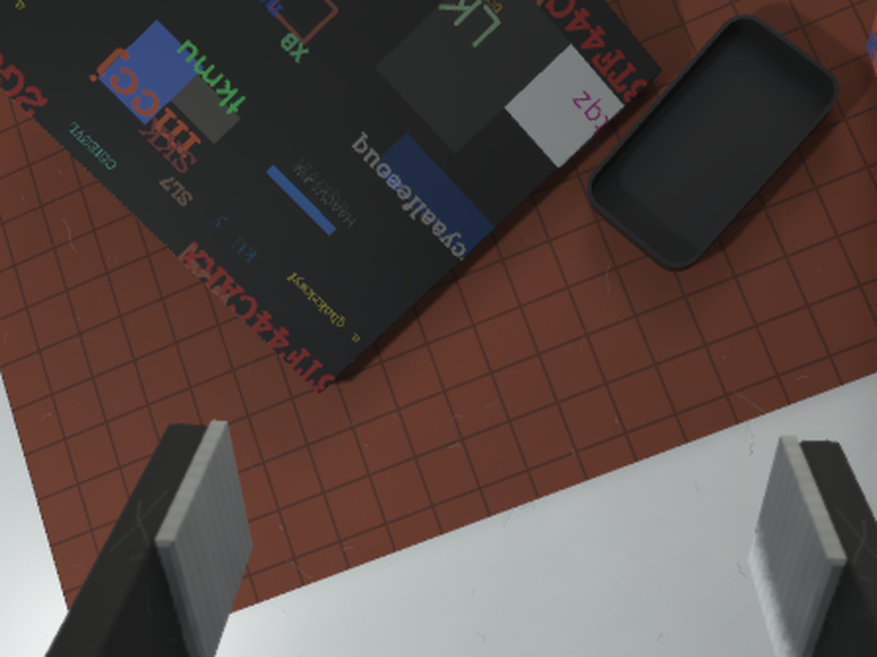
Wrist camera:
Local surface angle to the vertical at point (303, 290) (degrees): 68 degrees
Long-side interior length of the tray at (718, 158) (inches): 3.5 inches
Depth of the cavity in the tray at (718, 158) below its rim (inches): 0.4 inches
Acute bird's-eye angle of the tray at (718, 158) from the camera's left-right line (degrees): 48 degrees
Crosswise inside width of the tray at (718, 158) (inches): 1.9 inches
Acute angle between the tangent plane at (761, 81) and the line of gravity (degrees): 90 degrees
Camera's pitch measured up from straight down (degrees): 14 degrees
